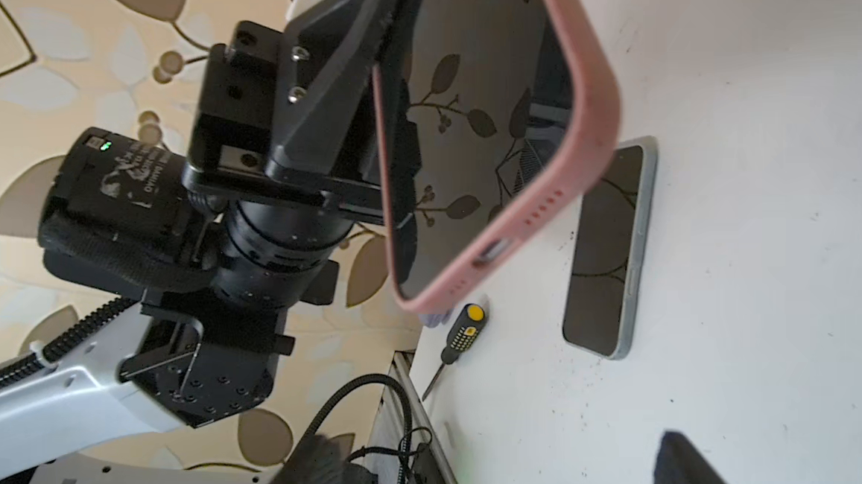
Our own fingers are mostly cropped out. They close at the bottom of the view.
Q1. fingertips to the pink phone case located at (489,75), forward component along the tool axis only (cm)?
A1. Roughly 4.4 cm.

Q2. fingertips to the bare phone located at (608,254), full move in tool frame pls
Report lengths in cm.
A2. Right 9.0 cm, down 13.1 cm and forward 24.9 cm.

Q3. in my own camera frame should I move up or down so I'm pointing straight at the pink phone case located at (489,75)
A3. Up.

